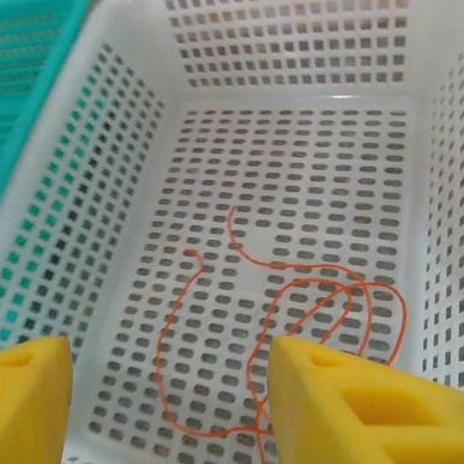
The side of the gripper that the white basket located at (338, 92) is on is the right.
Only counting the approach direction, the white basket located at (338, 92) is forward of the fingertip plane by 0.274 m.
